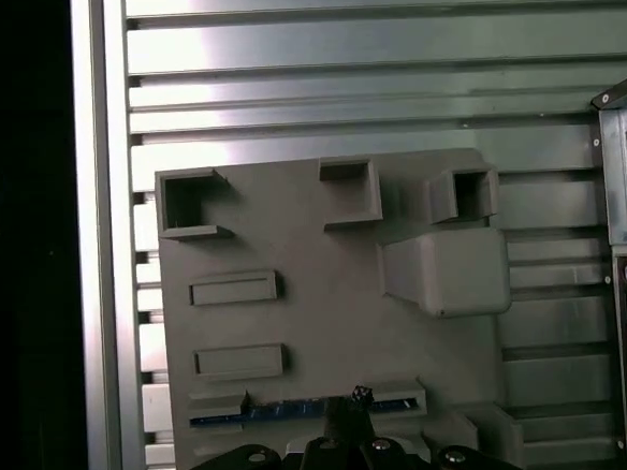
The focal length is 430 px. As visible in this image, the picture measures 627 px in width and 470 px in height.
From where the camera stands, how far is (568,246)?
0.936 ft

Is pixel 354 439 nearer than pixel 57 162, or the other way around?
pixel 354 439

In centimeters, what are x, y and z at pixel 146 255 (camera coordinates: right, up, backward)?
(-11.1, -1.4, -28.4)

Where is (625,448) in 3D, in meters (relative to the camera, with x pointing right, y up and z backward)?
(0.203, -0.139, -0.267)

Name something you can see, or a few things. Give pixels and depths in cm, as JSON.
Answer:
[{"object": "grey holder tray", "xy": [321, 308], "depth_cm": 27.3}]

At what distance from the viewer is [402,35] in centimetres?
29.2

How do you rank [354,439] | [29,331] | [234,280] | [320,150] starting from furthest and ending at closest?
1. [29,331]
2. [320,150]
3. [234,280]
4. [354,439]

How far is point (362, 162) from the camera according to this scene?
0.792 feet

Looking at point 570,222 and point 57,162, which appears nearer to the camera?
point 570,222

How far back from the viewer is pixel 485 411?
10.21 inches

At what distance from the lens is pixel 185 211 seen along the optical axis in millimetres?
269

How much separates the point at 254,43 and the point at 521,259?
0.761 ft

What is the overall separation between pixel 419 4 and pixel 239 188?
0.577 ft

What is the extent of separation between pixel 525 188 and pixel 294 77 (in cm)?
17.4

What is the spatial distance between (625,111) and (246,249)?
10.39 inches

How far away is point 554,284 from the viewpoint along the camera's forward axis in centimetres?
28.3

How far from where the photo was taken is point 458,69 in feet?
0.96

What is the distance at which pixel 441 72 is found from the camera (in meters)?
0.29
